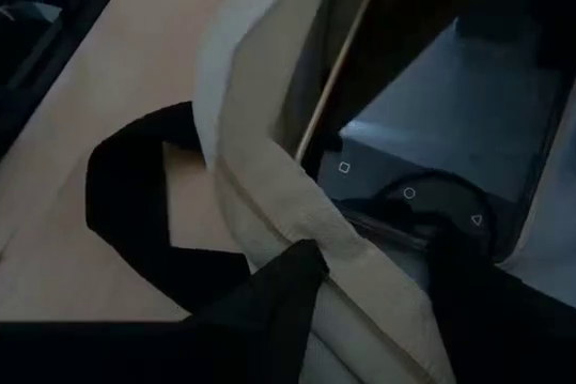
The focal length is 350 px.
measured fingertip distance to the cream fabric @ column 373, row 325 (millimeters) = 22
